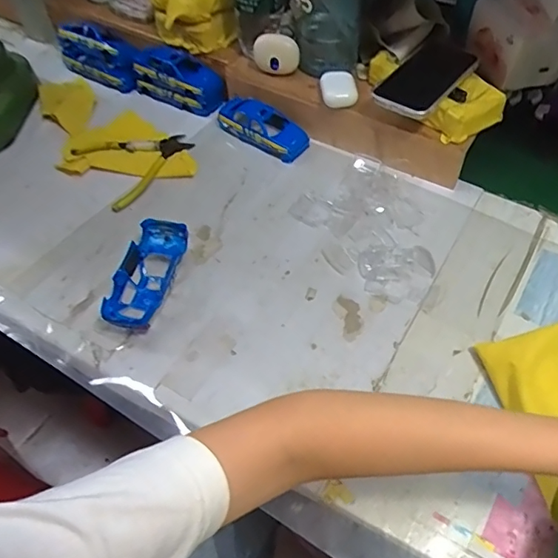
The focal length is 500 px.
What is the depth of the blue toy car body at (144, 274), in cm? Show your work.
Edges: (170, 221), (119, 327)
Physical size parallel to the image plane ≈ 12.5 cm
Size in the image = √((170 − 119)² + (327 − 221)²) = 118 px
Depth = focal length × physical size / size in the image = 500 × 12.5 / 118 = 53.0 cm
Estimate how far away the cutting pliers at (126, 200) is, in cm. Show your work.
Edges: (111, 205), (195, 145)
Physical size parallel to the image plane ≈ 13.6 cm
Size in the image = √((195 − 111)² + (205 − 145)²) = 103 px
Depth = focal length × physical size / size in the image = 500 × 13.6 / 103 = 66.0 cm
